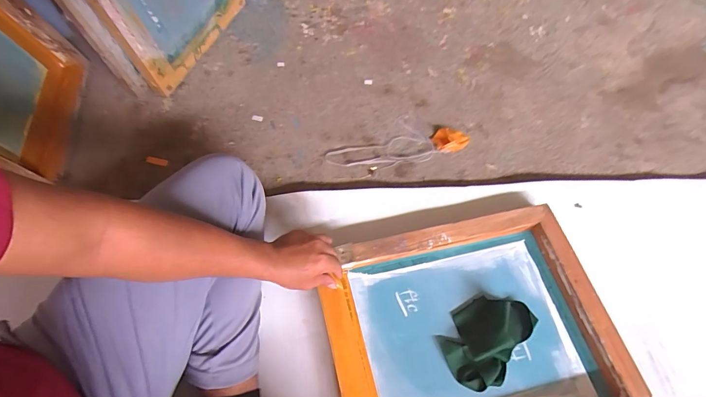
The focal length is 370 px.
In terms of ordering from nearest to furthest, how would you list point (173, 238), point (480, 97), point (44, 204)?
point (44, 204) → point (173, 238) → point (480, 97)

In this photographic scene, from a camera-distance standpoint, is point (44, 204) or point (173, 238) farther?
point (173, 238)

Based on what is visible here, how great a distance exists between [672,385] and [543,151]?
1.536 feet

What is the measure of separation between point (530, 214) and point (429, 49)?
0.485 meters

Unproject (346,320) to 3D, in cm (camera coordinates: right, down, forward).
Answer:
(-1.2, 20.0, 60.8)

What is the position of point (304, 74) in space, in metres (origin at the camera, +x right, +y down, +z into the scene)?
(-0.119, -0.297, 0.868)

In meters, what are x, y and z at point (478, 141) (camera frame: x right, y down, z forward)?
(0.280, -0.129, 0.852)

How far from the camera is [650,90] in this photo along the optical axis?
947 mm

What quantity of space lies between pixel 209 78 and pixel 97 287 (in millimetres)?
555

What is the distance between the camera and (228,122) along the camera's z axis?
31.74 inches

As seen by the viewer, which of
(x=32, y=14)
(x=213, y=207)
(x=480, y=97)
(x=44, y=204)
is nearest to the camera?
(x=44, y=204)

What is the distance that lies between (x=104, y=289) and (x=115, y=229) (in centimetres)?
15.3

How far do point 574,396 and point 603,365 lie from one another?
0.069 meters

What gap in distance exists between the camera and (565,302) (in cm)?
68.3

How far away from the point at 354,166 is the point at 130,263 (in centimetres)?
48.7

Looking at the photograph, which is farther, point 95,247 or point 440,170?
point 440,170

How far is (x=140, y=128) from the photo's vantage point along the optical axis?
78.1cm

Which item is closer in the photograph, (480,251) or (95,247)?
(95,247)

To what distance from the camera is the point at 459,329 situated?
658 mm

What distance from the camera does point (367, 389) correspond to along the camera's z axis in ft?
1.957

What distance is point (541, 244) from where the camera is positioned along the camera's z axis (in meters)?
0.728

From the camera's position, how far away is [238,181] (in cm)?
58.1

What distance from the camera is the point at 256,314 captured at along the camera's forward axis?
1.908 feet
